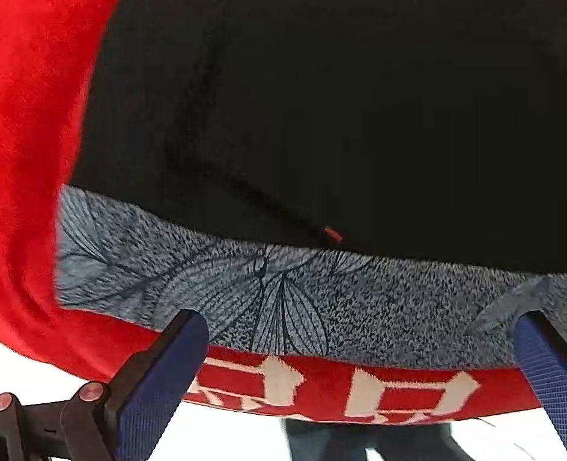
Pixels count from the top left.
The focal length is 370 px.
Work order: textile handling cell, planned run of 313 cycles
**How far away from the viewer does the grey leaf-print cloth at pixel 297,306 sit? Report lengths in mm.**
approx. 172 mm

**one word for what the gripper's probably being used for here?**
Folding

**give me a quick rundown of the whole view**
A black cloth with a grey leaf-patterned band lies flat on a red plush fabric that has beige printed shapes. Two gripper fingers reach in from the lower left and right edges. Past the red fabric the background is bright white with a dark shape at the bottom.

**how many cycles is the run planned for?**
313 cycles

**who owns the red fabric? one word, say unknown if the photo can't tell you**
Unknown

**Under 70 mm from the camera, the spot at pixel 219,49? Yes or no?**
no

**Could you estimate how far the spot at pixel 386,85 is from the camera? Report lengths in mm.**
approx. 167 mm

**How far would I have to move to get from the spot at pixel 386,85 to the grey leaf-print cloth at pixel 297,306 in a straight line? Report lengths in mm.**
approx. 115 mm

